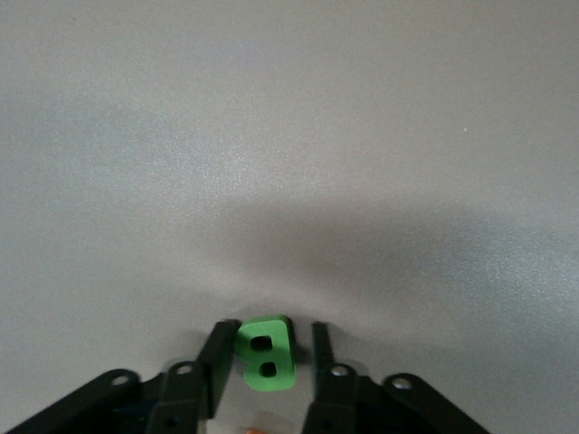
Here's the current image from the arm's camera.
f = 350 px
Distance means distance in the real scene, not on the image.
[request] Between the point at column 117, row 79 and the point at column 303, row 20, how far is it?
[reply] About 8.9 cm.
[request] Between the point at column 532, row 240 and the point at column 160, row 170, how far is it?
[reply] About 17.0 cm.
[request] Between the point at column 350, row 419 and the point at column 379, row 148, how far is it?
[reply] About 10.9 cm.
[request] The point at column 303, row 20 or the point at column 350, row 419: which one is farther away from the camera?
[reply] The point at column 303, row 20.
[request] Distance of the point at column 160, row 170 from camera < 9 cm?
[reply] No.
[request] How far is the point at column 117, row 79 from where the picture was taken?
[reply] About 15.9 cm.
